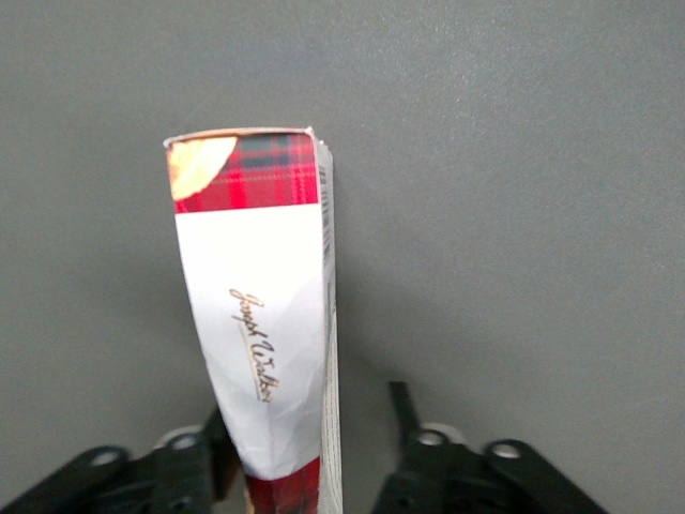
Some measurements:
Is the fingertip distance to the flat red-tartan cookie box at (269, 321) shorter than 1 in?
no

